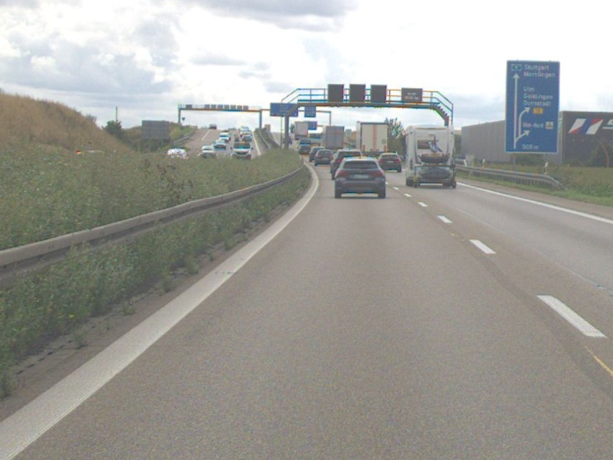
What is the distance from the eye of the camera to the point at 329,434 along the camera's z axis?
44.3ft

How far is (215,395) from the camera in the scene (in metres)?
15.5

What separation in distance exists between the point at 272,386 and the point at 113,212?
7.72 metres

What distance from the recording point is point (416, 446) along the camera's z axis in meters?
12.9

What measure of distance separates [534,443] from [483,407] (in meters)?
1.81

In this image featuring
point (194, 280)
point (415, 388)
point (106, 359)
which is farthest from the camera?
point (194, 280)

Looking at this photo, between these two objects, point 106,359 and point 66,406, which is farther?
point 106,359

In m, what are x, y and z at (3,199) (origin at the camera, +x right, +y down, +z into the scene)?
(-2.21, -0.23, 18.25)

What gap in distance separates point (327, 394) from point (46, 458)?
11.6ft

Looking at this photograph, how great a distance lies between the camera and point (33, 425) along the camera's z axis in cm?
1385

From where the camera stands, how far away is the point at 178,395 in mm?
15533

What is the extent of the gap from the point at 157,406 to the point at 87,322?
634cm

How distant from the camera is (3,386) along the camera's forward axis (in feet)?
54.0

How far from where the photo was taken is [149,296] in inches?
929

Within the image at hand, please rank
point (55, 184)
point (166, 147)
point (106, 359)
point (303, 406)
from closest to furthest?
point (303, 406) < point (106, 359) < point (55, 184) < point (166, 147)

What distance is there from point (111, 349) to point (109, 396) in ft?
11.9

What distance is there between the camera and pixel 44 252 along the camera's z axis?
19445mm

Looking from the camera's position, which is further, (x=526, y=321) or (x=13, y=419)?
(x=526, y=321)

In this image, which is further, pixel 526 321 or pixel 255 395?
pixel 526 321

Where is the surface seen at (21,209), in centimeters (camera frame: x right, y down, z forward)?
(-217, -16, 1900)

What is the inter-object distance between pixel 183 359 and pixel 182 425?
4.45 metres

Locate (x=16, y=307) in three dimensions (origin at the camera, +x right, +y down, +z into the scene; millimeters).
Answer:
(-1939, 514, 16726)

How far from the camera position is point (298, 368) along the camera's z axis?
17566mm
